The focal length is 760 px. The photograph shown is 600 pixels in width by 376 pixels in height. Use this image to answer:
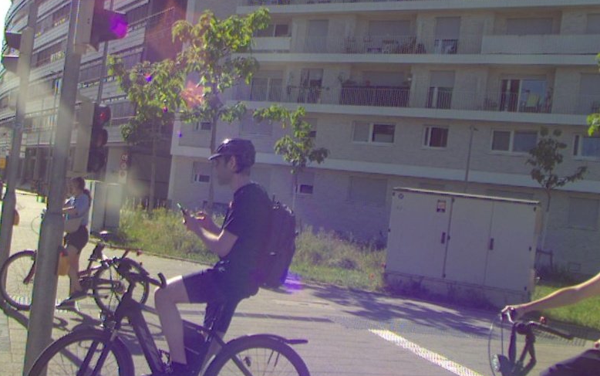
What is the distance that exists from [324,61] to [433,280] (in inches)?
1201

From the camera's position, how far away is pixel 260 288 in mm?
4543

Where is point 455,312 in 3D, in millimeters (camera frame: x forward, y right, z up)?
(12890, 2518, -1970)

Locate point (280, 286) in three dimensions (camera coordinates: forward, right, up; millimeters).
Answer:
(4563, -124, -566)

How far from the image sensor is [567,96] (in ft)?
127

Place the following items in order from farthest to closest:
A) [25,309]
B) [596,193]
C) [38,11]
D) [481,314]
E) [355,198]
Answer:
[355,198] → [596,193] → [481,314] → [38,11] → [25,309]

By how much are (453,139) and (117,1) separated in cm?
3695

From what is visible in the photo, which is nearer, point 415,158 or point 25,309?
point 25,309

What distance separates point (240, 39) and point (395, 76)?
86.1 feet

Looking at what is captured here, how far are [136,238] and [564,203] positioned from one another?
2497cm

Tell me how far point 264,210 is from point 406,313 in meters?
7.92

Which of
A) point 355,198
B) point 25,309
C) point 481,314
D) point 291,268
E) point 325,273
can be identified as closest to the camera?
point 291,268

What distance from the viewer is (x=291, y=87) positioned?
146ft

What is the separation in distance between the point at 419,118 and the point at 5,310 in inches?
1371

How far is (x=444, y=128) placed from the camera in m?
41.2

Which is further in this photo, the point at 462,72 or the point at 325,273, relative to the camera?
the point at 462,72

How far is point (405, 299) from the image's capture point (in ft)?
45.1

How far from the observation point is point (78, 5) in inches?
191

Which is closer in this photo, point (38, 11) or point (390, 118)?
point (38, 11)

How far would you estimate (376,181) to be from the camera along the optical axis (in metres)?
43.0

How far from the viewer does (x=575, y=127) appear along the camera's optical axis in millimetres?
38304

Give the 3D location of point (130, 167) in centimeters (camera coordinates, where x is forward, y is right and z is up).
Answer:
(5841, -1323, 157)

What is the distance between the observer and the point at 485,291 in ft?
45.2
